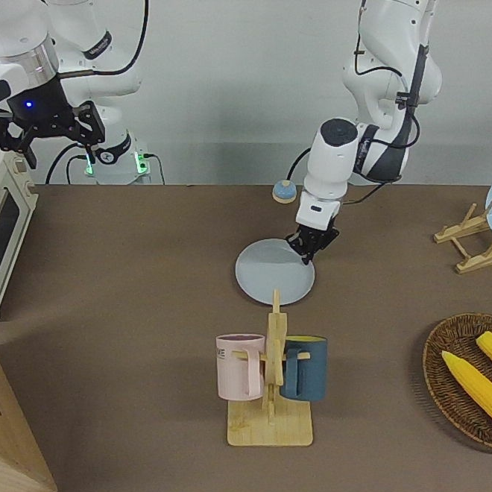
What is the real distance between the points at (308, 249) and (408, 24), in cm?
47.5
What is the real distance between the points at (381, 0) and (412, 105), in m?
0.19
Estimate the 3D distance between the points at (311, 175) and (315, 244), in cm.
20.5
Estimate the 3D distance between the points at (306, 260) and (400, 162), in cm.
31.5
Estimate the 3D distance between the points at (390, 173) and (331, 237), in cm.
21.1
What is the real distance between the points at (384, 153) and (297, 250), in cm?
28.1
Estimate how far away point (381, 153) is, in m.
0.88
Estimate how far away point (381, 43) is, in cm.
84.0
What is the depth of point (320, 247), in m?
1.06
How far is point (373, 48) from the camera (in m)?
0.86
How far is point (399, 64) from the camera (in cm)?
84.5
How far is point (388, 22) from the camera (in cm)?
82.2
